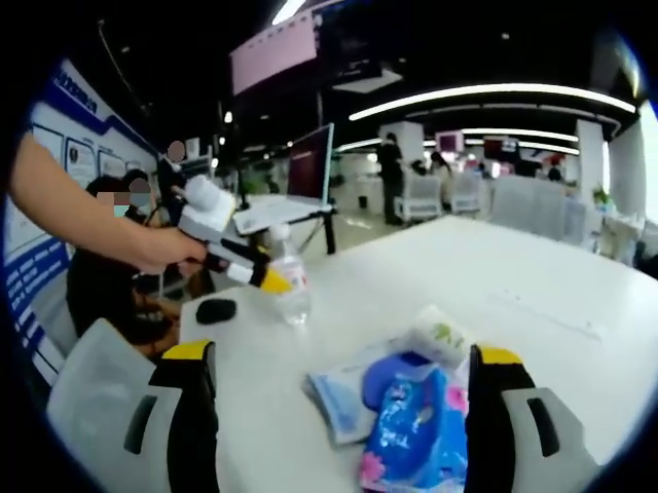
Input: Is the spot at 263,317 nearer than 0.23 meters to the camera or not? (yes/no)
Output: no
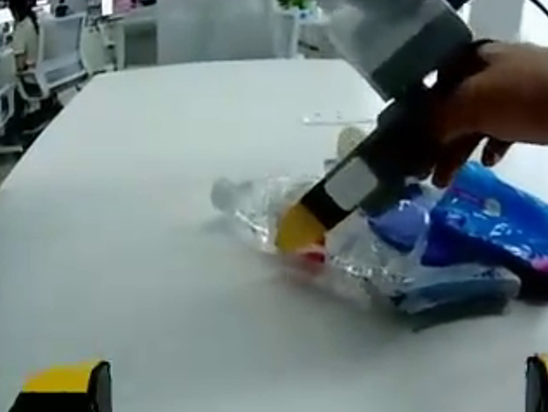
Input: Is the spot at 412,281 nearer than 0.6 meters to the camera or not? (yes/no)
Output: yes
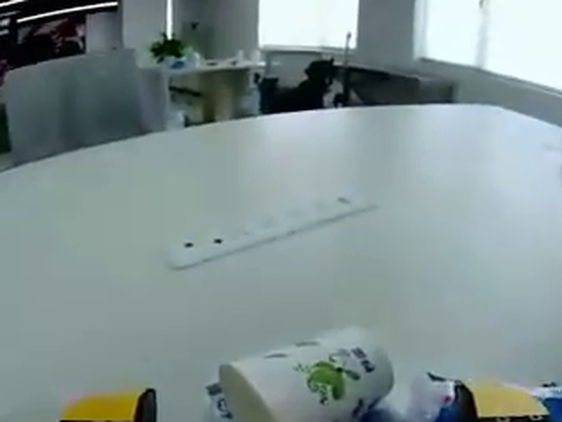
Input: Is the spot at 167,44 nearer than 1.6 meters to the camera or not? (yes/no)
Output: no
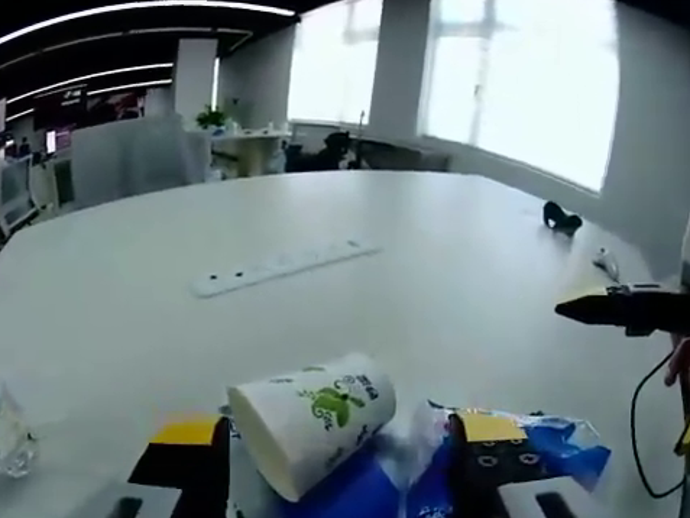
Input: Is the spot at 323,207 nearer than 0.29 meters to the camera or not? (yes/no)
Output: no
